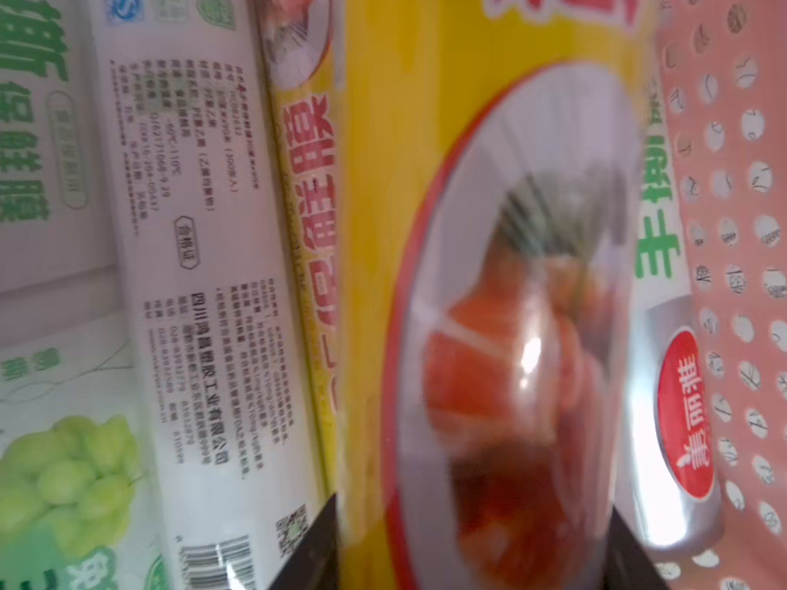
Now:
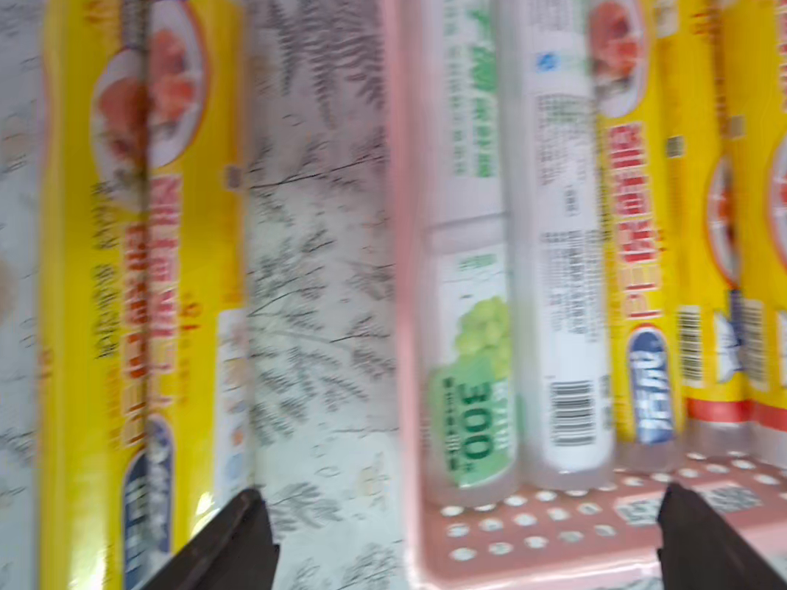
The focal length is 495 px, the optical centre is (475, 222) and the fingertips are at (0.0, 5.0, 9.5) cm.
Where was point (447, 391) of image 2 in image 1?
out of view
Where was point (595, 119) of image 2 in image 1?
[266, 95]
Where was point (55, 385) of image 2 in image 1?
out of view
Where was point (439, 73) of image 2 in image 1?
out of view
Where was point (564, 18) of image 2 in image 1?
out of view
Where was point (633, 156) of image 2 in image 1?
[319, 151]
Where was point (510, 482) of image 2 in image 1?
out of view
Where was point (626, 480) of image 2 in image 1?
out of view
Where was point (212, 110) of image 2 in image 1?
out of view
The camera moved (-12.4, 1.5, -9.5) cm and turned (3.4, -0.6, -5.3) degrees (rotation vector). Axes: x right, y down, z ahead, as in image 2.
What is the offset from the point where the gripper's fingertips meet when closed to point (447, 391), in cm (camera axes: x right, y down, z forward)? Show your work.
In image 1: out of view, so can't triangulate
Depth ≈ 21.6 cm
Right of the camera ≈ -1.2 cm
Down from the camera ≈ 6.9 cm
Offset = (right, down, depth) - fingertips = (-1.2, 6.9, 21.6) - (0.0, 5.0, 9.5) = (-1.2, 1.9, 12.1) cm
Between the fingers? no
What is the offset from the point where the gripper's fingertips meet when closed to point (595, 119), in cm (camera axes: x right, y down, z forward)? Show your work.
In image 1: (266, 95)
Lens distortion: small
Without the rotation = (266, 95) rotated by (-3.4, 0.6, 5.3) degrees = (286, 108)
Shift in x = 286 - 595 = -309 px
Pixels from centre = 286 - 475 = -189 px
Depth = (focal length · move right - pixels from centre · move ahead) / shift = (495 · (-12.4) - (-189) · (-9.5)) / (-309) = (-6138 - 1795.5) / (-309) = -7933.5 / (-309) = 25.7 cm
Right of the camera ≈ 6.3 cm
Down from the camera ≈ -5.0 cm
Offset = (right, down, depth) - fingertips = (6.3, -5.0, 25.7) - (0.0, 5.0, 9.5) = (6.3, -10.0, 16.2) cm
Between the fingers? no
